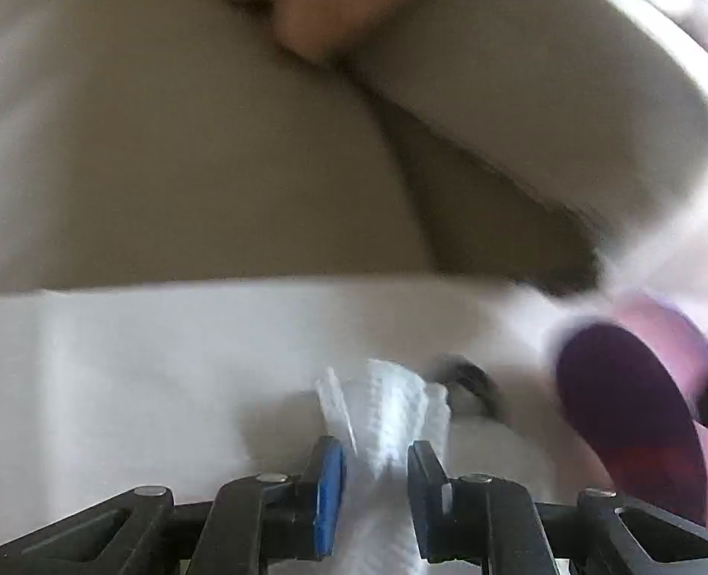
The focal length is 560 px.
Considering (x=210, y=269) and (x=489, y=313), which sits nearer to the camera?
(x=489, y=313)

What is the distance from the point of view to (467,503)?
0.330 ft

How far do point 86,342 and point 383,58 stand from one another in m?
0.375

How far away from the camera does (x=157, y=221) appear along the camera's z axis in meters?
0.287

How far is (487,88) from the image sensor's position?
0.343m

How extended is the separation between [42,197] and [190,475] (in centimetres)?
19.5

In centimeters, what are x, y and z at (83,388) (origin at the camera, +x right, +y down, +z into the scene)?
(-7.7, 2.8, 14.5)

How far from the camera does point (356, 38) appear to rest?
44.8cm

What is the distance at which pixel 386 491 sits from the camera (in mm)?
140

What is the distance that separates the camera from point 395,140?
42.5cm

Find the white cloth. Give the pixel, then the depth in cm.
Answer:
(131, 364), 15.6 cm

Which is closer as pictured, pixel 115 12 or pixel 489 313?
pixel 489 313

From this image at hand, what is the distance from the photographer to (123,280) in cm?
25.7

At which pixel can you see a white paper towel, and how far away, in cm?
(387,417), 15.5 cm

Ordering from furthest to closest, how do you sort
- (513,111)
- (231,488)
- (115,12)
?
(115,12) → (513,111) → (231,488)

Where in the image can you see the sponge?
[633, 402]

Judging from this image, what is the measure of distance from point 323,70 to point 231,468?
0.391 m

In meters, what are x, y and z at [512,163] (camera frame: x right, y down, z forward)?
(0.093, -0.074, 0.315)

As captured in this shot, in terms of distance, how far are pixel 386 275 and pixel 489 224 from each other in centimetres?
6.9

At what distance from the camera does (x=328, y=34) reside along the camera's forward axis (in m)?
0.426
